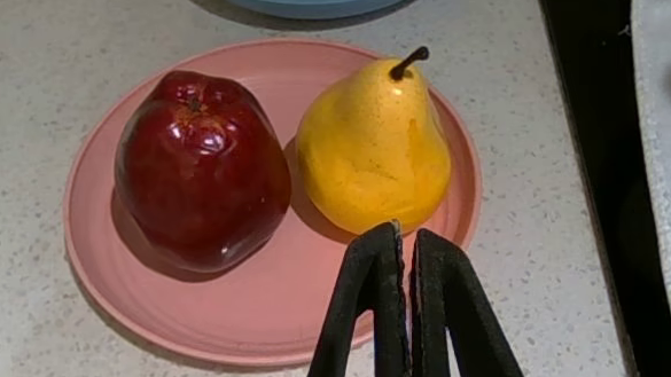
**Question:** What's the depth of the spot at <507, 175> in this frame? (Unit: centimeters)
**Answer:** I'd estimate 38.6 cm.

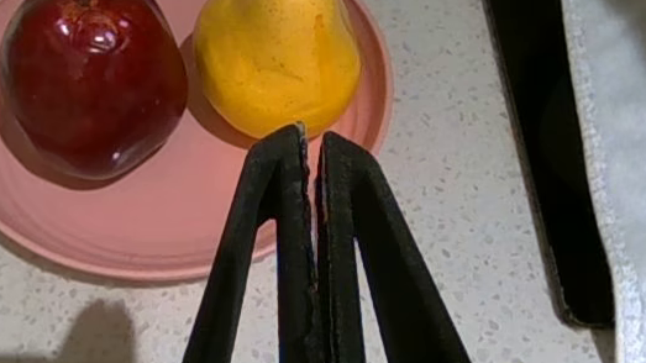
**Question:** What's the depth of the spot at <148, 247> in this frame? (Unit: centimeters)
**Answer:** I'd estimate 31.2 cm.

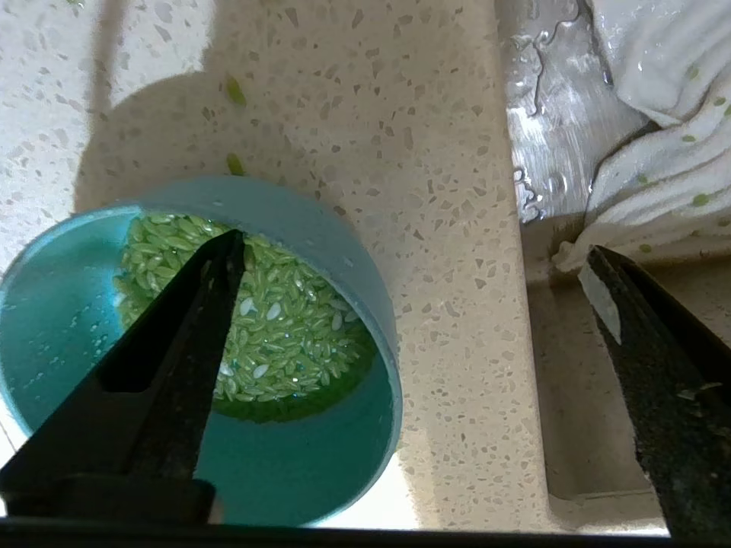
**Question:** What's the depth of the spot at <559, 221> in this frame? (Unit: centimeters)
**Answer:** I'd estimate 35.0 cm.

